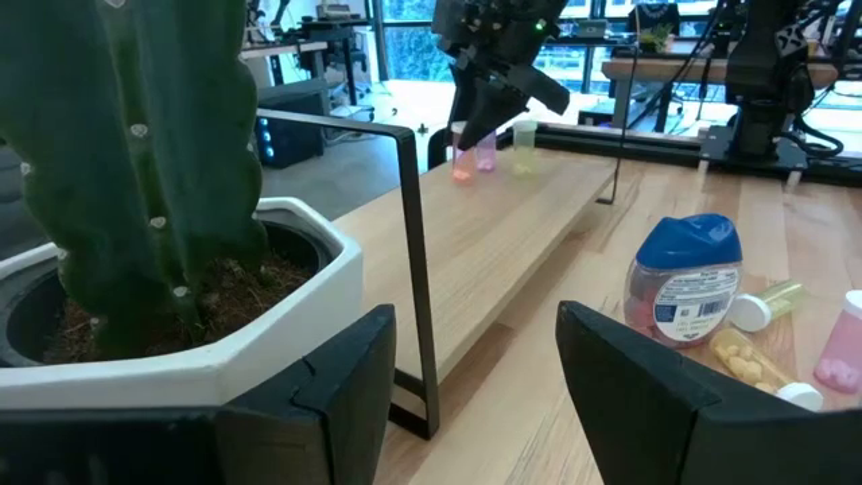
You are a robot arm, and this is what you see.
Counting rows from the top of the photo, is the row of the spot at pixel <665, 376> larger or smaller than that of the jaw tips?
Larger
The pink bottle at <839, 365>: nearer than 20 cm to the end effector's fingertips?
No
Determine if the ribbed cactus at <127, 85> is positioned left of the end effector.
Yes
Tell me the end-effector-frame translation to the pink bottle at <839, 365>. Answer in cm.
Right 24.6 cm, then down 10.9 cm, then forward 13.7 cm
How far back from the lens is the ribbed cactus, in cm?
11.1 cm
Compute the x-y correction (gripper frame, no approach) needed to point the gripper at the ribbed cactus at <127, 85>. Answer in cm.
Left 8.9 cm, then up 5.6 cm
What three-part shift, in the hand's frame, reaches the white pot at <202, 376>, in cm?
Left 7.3 cm, then down 1.7 cm, then forward 0.1 cm
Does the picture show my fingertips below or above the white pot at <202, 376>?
Above
